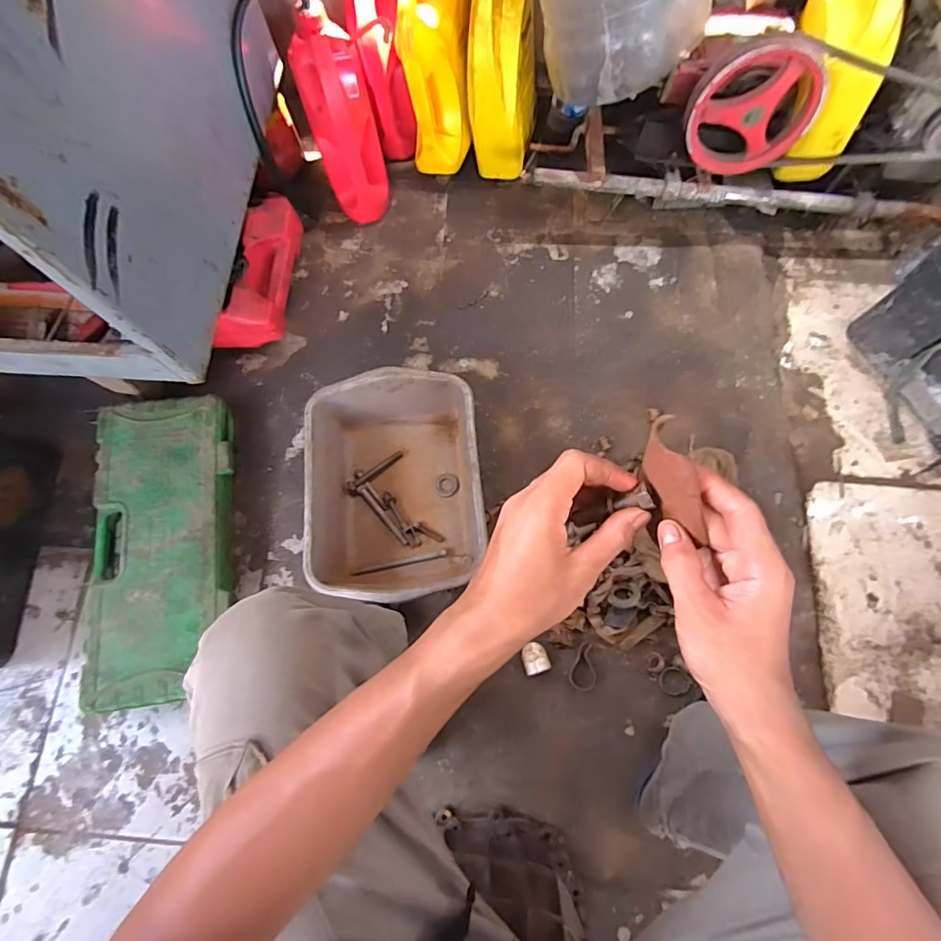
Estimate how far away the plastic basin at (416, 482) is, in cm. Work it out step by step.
Edge pixels: (394, 367), (394, 605)
Actual size ≈ 38.5 cm
Size in the image = 605 - 367 = 238 px
Focal length ≈ 490 px
Depth = focal length × actual size / size in the image = 490 × 38.5 / 238 = 79.3 cm
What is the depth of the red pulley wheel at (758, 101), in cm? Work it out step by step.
Edge pixels: (694, 165), (813, 45)
Actual size ≈ 26.4 cm
Size in the image = √((813 - 694)² + (165 - 45)²) = 169 px
Depth = focal length × actual size / size in the image = 490 × 26.4 / 169 = 76.5 cm
